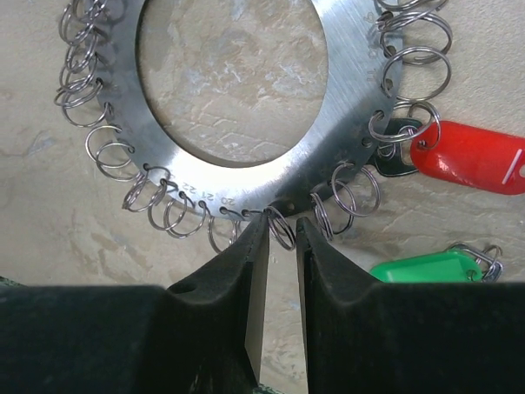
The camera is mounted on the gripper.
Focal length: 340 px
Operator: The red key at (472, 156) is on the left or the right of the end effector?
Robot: Right.
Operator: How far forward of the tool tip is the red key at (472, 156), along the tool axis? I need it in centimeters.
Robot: About 0.7 cm.
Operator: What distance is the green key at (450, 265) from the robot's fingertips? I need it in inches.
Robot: About 2.9 in.
